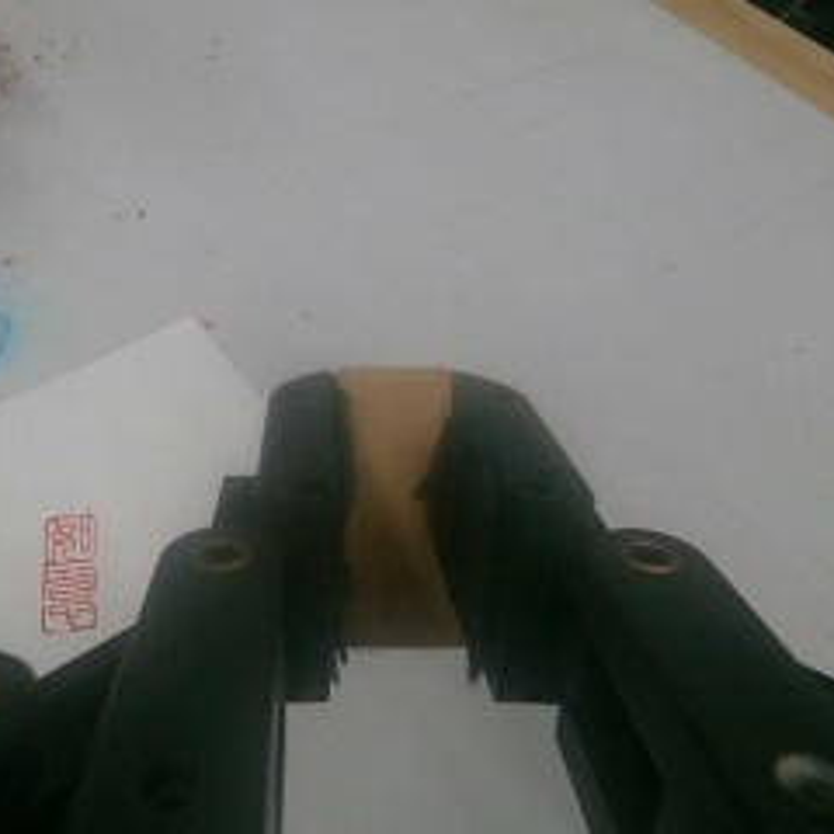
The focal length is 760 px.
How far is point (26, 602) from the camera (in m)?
0.186
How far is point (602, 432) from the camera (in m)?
0.233
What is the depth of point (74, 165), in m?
0.282
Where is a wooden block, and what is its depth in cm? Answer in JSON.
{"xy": [397, 401], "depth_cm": 9.7}
